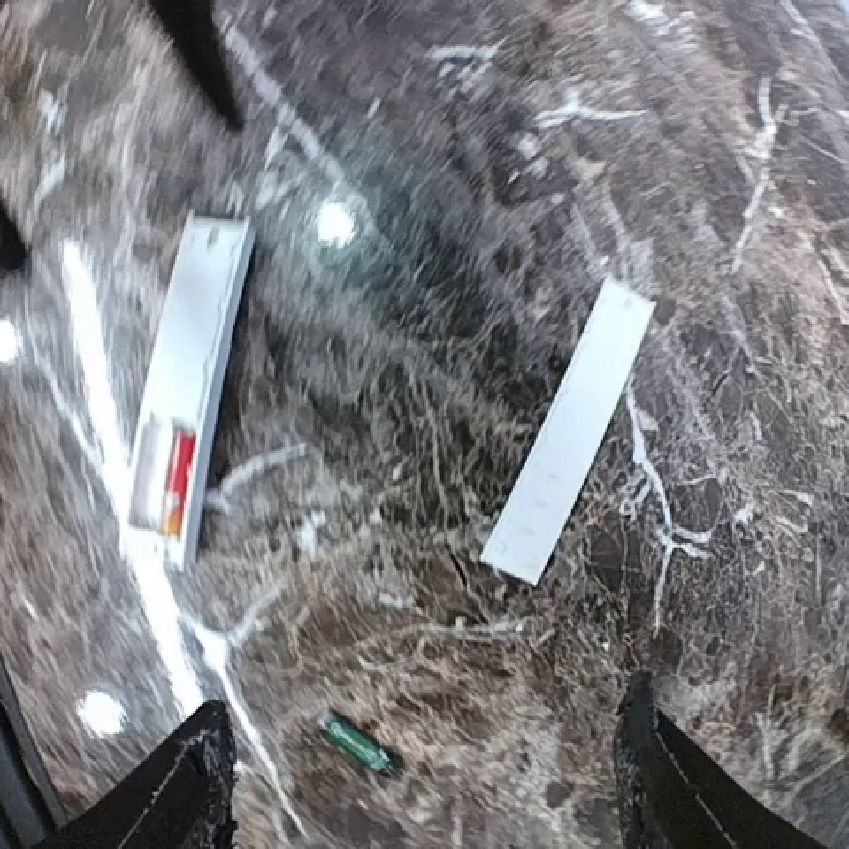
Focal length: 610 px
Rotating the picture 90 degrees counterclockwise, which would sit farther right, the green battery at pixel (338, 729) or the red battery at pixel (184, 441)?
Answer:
the green battery
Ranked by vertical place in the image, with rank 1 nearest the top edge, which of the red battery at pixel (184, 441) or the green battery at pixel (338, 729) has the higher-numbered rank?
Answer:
the green battery
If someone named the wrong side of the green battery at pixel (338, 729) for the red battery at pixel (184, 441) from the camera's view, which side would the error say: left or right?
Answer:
right
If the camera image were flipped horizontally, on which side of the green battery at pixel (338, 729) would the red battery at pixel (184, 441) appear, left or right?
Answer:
right
